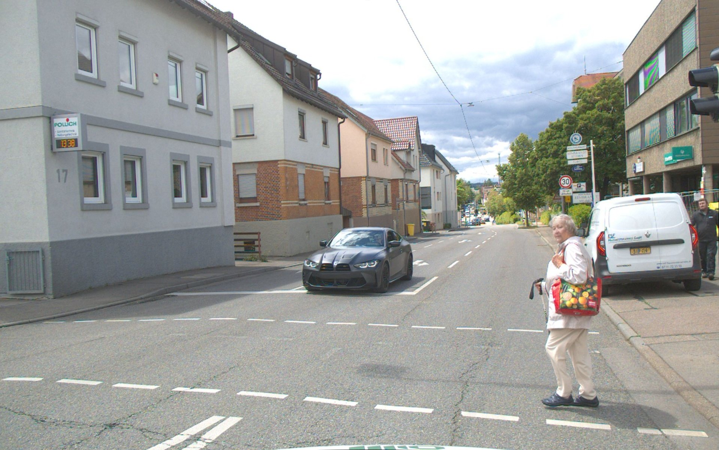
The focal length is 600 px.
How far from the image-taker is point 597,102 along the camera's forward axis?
45093mm

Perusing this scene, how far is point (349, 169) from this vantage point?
4313cm

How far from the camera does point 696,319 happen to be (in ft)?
27.0

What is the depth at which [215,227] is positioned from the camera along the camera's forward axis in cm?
2145

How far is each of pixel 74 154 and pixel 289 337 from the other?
30.8 feet

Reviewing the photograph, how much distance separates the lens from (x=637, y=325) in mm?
8350

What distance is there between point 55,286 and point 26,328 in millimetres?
3573

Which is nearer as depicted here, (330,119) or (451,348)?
(451,348)

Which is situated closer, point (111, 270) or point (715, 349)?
point (715, 349)

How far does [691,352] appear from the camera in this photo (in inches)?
257

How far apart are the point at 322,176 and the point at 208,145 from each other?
1258cm

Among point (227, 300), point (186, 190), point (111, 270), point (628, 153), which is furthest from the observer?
point (628, 153)

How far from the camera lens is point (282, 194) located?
2837cm

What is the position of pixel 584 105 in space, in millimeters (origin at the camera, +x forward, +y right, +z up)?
(45757, 16539, 8371)

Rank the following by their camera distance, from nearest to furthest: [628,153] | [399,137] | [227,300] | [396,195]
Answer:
[227,300], [628,153], [396,195], [399,137]

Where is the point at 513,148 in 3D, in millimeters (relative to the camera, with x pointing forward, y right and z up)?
(75237, 18498, 8601)

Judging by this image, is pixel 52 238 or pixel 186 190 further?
pixel 186 190

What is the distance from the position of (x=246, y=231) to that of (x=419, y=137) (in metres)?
37.5

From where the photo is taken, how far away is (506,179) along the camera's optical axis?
7554 centimetres

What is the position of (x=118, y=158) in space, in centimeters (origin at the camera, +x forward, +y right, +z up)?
(1644, -672, 163)

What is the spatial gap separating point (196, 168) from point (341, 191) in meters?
23.2

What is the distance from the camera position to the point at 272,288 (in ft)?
50.2

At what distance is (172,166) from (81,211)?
4.37 meters
